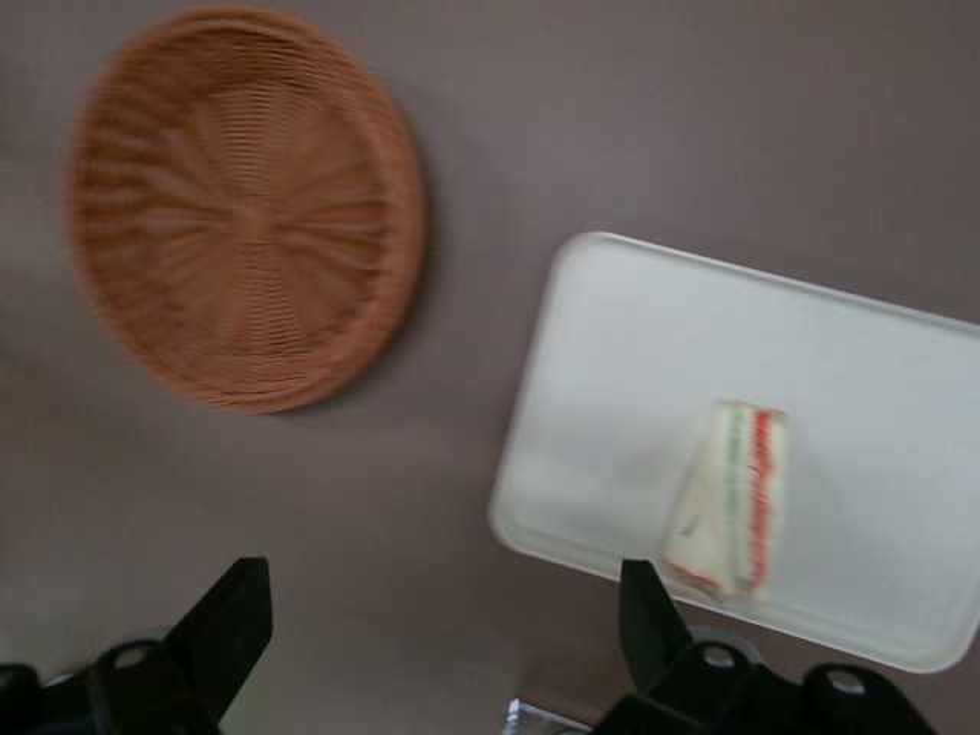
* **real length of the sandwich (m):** 0.155
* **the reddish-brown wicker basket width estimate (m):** 0.289
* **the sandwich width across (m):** 0.078
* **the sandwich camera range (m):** 0.461
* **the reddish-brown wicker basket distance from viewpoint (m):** 0.479
